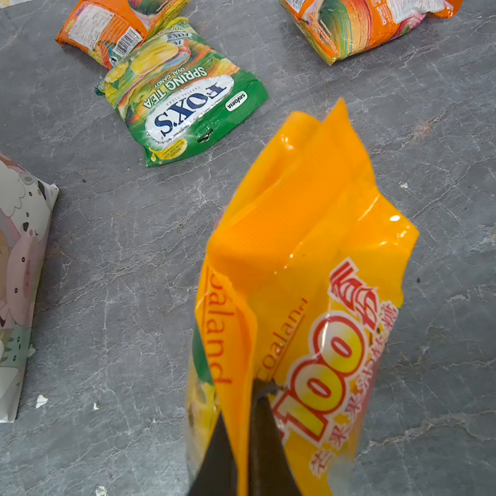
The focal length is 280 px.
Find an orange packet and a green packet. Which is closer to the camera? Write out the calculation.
Orange packet: pixel (106, 26), depth ≈ 33.2 cm
Green packet: pixel (181, 95), depth ≈ 26.9 cm
Depths: 26.9 < 33.2
Closer: green packet
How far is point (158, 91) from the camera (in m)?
0.27
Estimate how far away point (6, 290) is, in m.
0.20
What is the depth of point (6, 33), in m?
0.42
